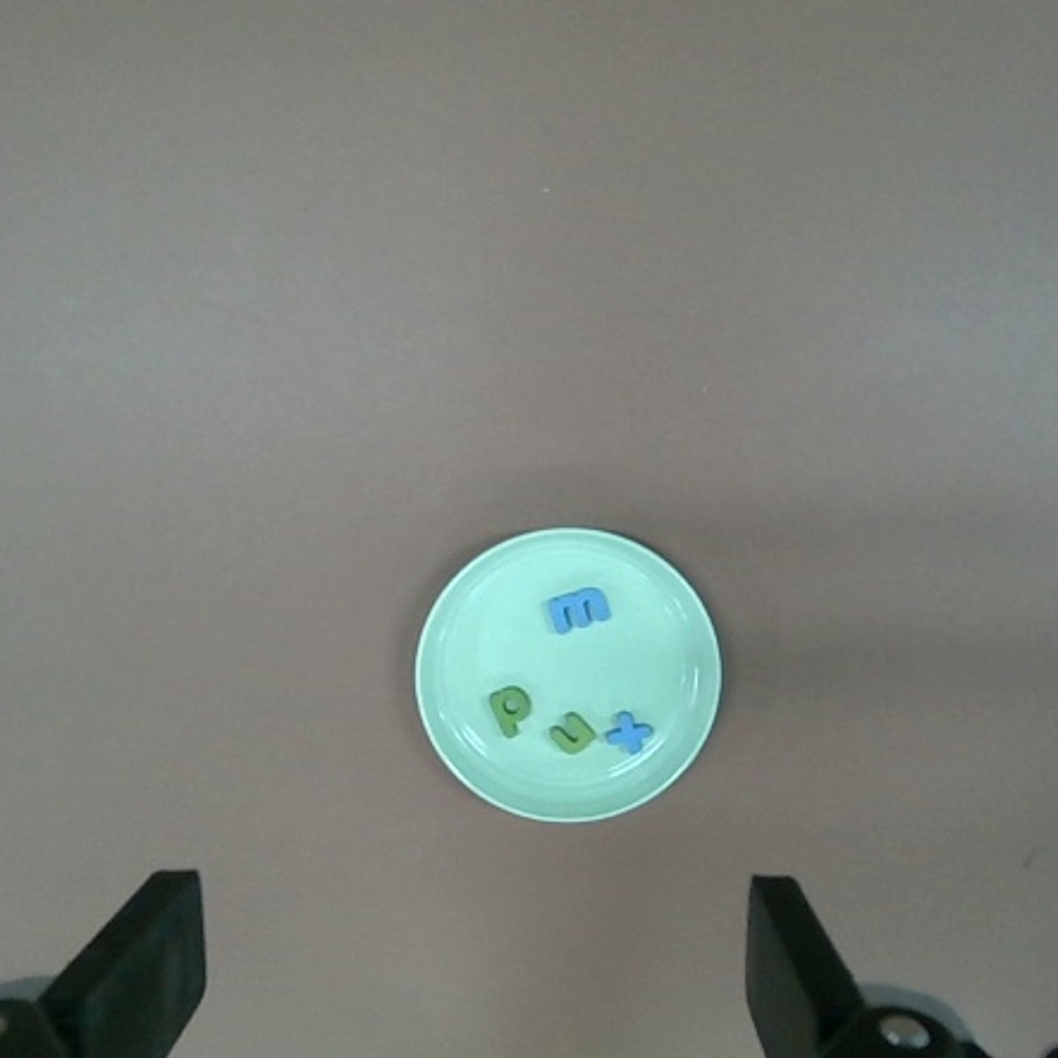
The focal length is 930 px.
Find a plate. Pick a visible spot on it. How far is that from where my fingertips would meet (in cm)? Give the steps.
Where the fingertips would meet: at (474, 928), depth ≈ 16.4 cm
Plate: at (569, 662), depth ≈ 62.9 cm
Ahead = object depth - fingertip depth = 62.9 - 16.4 = 46.5 cm
Right of the fingertips ≈ 3.5 cm
Down from the fingertips ≈ -0.5 cm
Distance = sqrt(ahead^2 + right^2 + down^2) = sqrt(46.5^2 + 3.5^2 + (-0.5)^2) = 46.6 cm
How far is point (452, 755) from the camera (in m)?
0.623
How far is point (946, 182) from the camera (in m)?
0.583
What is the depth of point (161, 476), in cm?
61.0
